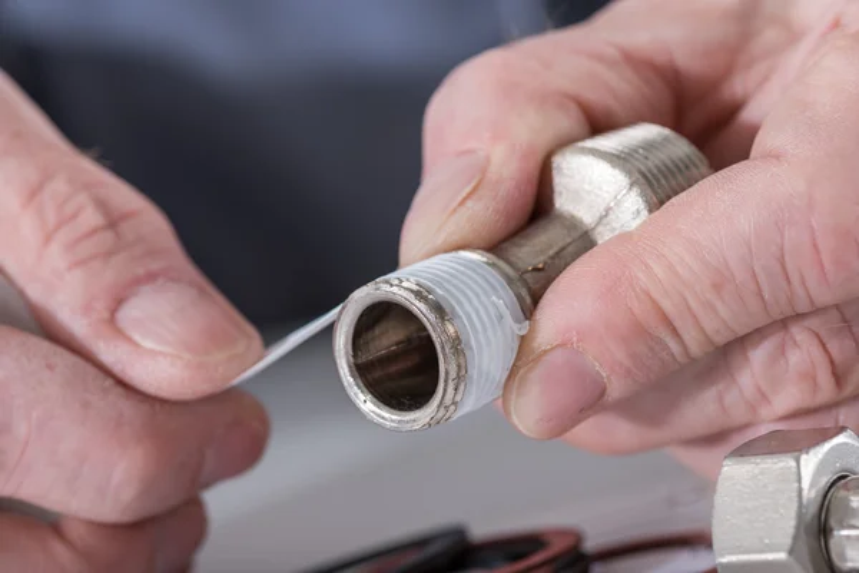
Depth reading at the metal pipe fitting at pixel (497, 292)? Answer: 0.228 meters
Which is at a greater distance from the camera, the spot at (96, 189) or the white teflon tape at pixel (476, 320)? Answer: the spot at (96, 189)
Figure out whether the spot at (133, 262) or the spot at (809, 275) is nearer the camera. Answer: the spot at (809, 275)
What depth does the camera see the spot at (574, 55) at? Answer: 0.287 meters
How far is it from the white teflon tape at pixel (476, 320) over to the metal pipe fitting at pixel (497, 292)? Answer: 0.010 meters
